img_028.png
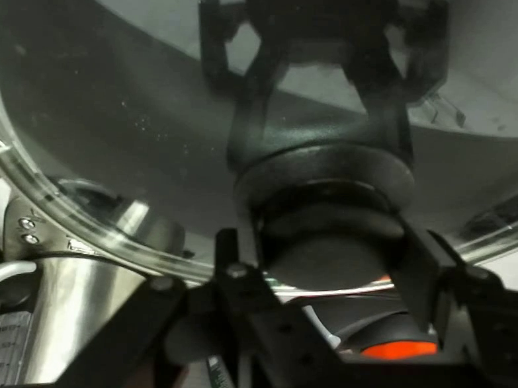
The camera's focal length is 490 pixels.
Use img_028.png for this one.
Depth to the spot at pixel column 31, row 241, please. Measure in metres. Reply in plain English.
The depth is 0.405 metres.
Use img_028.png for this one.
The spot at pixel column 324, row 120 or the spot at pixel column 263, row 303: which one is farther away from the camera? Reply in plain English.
Farther: the spot at pixel column 324, row 120
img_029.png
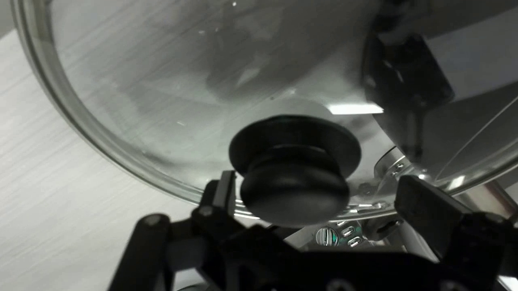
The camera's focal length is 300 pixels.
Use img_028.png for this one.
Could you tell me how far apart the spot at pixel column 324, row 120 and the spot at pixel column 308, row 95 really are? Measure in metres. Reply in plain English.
Around 0.011 metres, point to point.
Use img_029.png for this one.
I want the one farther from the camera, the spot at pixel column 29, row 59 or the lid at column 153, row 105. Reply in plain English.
The lid at column 153, row 105 lies farther out.
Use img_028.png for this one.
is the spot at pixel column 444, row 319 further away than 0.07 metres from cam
Yes
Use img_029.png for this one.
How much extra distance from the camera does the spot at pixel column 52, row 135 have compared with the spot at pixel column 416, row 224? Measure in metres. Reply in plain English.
0.042 metres.
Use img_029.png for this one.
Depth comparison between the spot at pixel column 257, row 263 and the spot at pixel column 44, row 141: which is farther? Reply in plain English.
It's the spot at pixel column 44, row 141.
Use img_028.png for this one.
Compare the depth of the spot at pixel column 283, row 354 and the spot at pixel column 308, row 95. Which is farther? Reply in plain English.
The more distant is the spot at pixel column 308, row 95.
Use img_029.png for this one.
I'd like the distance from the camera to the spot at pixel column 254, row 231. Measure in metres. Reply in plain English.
It's about 0.096 metres away.
